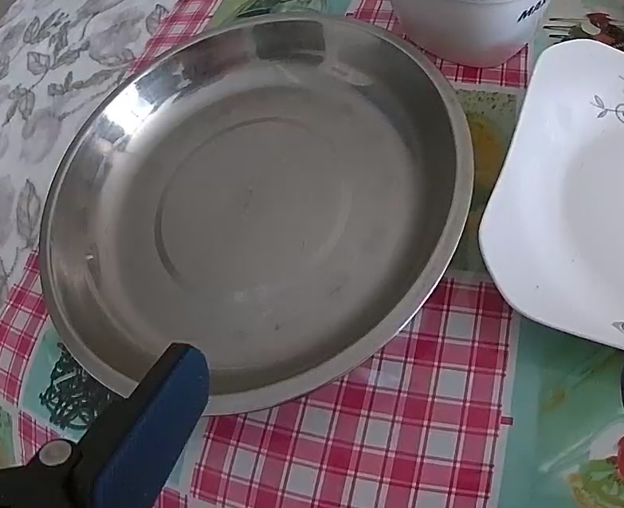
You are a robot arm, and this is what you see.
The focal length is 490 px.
**Question:** Depth of the surface at (317, 124) from the viewer, in centimeters? Number only.
**Answer:** 27.3

**Question:** Given the surface at (266, 320) and the surface at (414, 447), return the one farther from the camera.
**Answer:** surface at (266, 320)

**Question:** How far is the surface at (317, 124) away from the surface at (567, 82), in centimeters? Number only.
**Answer:** 14.1

**Question:** How far into the scene is the surface at (449, 159), counting from the camera, in centimeters? Number only.
**Answer:** 21.5

**Question:** What depth would a depth sensor at the camera report for the surface at (589, 94), in centimeters? Number only.
**Answer:** 22.1

**Question:** For the log: distance between the surface at (266, 320) and the surface at (589, 94), in centimeters? Number only.
**Answer:** 20.3

